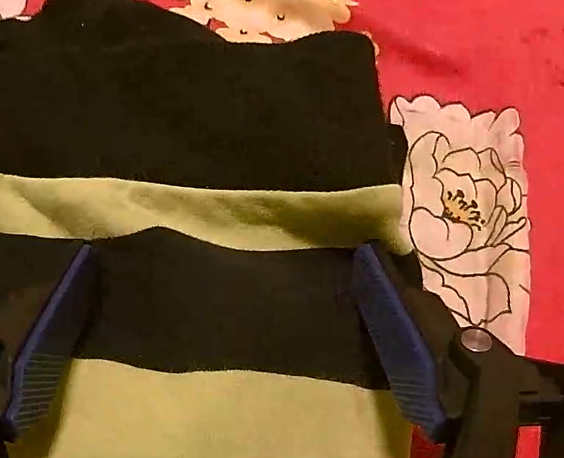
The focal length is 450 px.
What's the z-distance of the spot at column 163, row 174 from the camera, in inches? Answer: 5 inches
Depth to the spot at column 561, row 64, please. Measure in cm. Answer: 19 centimeters
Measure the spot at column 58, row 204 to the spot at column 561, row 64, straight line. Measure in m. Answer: 0.24 meters
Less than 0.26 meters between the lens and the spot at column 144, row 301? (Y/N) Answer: Y
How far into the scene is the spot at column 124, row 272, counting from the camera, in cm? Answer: 11 centimeters
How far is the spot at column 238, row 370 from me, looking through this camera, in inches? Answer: 4 inches
